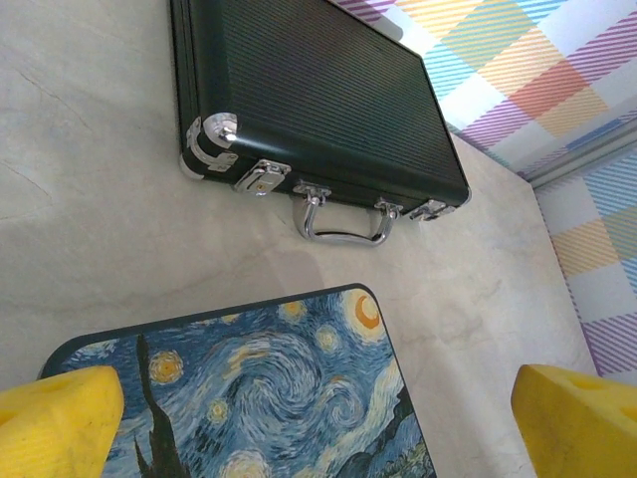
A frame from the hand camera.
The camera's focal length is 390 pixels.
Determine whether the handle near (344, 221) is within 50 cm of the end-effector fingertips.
Yep.
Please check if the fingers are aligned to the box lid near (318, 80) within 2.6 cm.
Nope.
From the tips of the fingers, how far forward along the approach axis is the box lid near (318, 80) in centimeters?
27.1
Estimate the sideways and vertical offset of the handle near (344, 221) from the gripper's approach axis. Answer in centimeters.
right: 3.0, down: 7.3
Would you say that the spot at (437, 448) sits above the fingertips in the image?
Nope.
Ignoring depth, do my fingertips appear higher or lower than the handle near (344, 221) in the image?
Lower.
